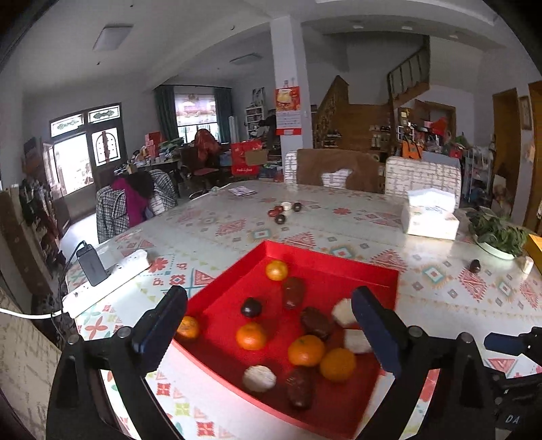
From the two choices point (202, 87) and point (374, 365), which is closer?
point (374, 365)

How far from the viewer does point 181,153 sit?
3.046 m

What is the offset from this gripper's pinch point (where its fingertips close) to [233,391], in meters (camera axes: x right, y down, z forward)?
(-0.033, 0.113, 0.014)

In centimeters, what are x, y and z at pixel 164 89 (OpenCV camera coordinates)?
(-270.7, -356.5, 395.4)

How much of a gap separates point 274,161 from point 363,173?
6.752ft

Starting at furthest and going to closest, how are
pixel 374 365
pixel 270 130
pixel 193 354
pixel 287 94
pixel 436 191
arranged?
pixel 270 130 > pixel 287 94 > pixel 436 191 > pixel 193 354 > pixel 374 365

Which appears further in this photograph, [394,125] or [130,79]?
[130,79]

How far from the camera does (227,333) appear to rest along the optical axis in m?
0.222

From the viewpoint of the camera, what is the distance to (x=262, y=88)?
5086 mm

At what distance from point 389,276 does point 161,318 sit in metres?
0.282

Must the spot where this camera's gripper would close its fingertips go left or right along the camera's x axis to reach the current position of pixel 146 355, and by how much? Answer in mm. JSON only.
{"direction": "left", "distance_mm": 47}

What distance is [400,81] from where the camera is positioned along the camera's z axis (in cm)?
294.0

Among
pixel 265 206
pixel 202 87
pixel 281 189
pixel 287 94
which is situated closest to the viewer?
pixel 265 206

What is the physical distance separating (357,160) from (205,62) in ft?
15.431

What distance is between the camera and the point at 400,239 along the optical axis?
37.9cm

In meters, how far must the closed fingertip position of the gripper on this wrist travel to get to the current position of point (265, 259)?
0.229

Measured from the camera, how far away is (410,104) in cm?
303.5

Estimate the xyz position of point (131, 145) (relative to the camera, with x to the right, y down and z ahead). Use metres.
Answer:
(-3.278, -1.961, 3.854)

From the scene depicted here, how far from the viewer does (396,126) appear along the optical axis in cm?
226.7

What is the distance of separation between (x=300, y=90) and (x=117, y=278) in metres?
2.648

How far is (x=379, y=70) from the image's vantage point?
10.064 feet

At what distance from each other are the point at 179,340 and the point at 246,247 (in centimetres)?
22.9

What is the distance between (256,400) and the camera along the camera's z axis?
0.121 meters

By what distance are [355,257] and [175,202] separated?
1.014 metres

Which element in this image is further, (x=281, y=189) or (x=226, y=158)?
(x=226, y=158)

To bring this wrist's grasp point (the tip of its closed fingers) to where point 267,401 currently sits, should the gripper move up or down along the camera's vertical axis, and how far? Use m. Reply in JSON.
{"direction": "down", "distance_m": 0.124}

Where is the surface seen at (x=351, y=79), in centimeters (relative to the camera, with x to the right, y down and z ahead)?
(181.8, -330.5, 350.6)
